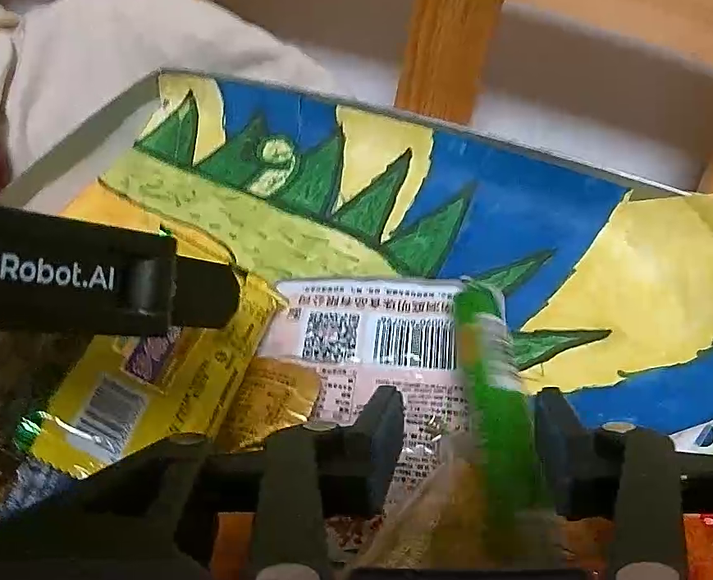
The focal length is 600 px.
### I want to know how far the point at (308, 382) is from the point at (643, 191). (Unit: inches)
approx. 7.1 inches

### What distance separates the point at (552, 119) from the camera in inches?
approx. 13.3 inches

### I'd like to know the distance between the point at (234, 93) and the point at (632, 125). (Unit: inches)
approx. 9.1 inches

